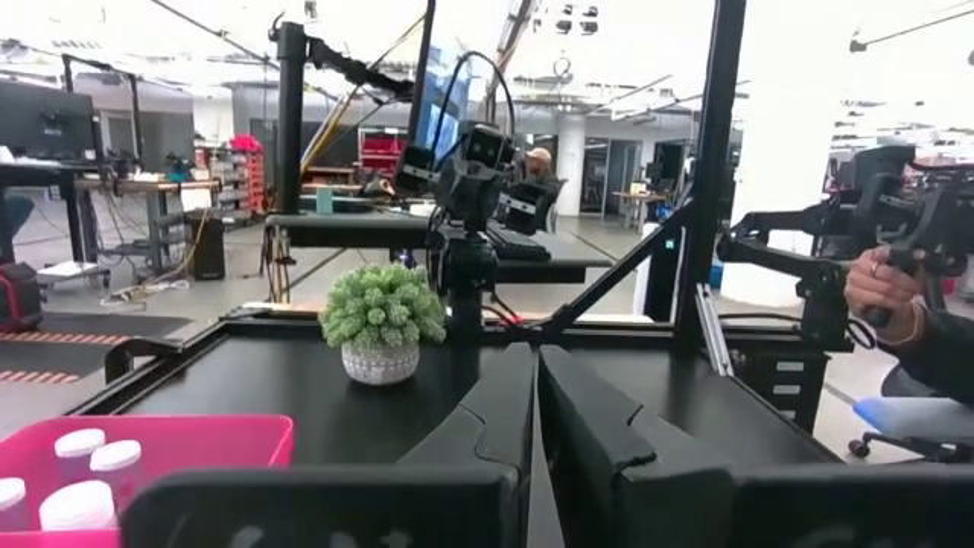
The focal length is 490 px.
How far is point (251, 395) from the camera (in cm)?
54.9
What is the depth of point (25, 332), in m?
2.54
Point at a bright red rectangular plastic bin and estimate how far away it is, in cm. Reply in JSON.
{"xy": [187, 442], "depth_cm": 39.2}
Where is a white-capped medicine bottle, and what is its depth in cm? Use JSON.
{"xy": [76, 443], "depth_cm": 36.0}
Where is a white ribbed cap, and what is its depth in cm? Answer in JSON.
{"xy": [79, 507], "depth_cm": 30.6}
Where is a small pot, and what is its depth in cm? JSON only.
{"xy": [381, 366], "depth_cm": 58.4}
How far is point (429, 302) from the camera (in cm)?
60.7
